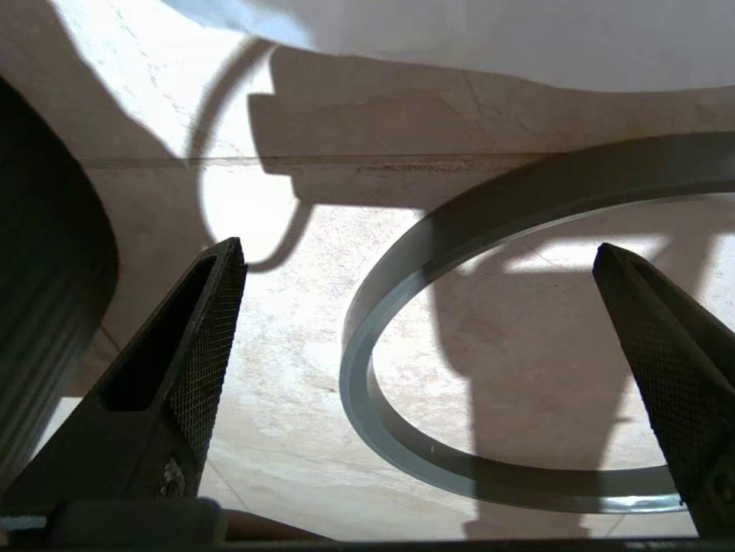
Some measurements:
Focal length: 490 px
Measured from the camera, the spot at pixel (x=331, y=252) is 18.6 centimeters away.
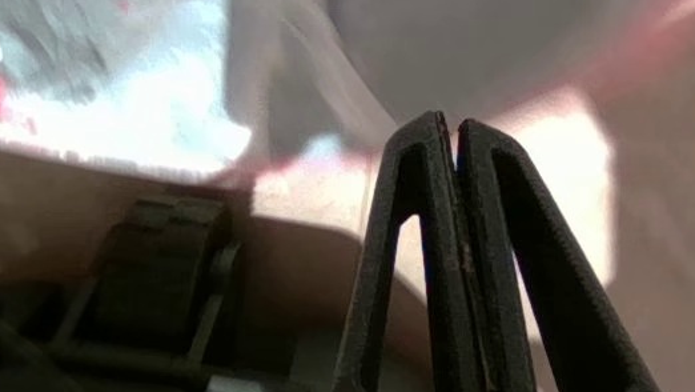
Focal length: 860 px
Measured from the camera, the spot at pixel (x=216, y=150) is 25.3 centimeters away.
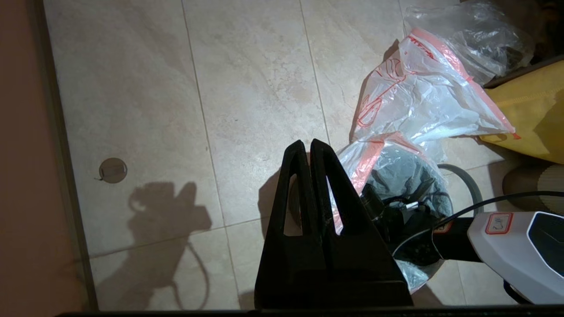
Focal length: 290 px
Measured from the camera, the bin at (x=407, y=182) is 53.7 centimeters away.
